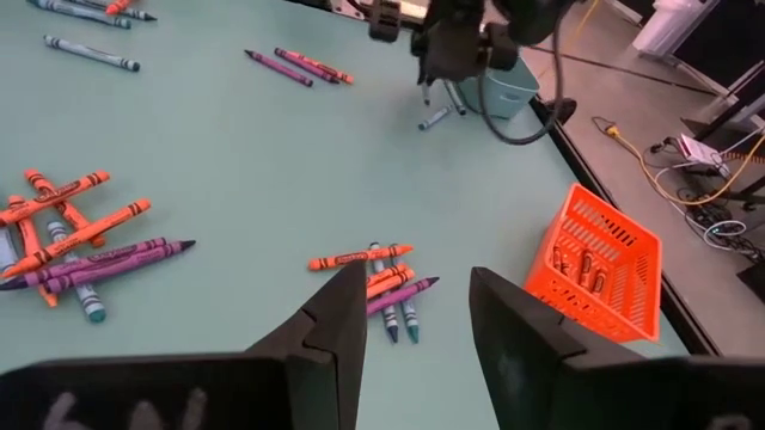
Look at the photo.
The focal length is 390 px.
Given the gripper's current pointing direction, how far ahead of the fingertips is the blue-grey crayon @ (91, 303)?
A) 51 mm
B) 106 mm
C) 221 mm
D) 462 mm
B
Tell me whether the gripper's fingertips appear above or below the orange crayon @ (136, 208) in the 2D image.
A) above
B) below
B
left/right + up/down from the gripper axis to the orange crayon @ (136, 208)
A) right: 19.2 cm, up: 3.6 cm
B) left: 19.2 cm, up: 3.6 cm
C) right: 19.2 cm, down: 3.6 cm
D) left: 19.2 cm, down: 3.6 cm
D
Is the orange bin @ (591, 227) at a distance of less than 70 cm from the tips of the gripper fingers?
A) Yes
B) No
A
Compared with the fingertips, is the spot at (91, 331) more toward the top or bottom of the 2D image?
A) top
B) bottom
B
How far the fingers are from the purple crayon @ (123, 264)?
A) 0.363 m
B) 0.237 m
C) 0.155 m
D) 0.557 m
B
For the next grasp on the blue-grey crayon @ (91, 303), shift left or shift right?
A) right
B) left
B
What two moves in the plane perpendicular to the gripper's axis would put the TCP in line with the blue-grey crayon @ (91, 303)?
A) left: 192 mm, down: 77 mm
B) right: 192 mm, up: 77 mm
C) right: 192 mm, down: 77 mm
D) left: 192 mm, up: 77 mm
A
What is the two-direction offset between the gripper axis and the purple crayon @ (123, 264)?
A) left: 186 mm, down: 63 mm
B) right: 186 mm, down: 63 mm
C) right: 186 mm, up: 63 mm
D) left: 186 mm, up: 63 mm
A
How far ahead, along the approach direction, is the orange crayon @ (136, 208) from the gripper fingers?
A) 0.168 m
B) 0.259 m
A
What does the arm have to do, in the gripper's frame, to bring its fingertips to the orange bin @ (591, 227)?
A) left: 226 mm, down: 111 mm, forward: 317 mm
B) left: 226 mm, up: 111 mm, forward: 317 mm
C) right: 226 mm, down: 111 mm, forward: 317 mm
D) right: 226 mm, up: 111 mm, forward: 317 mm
C
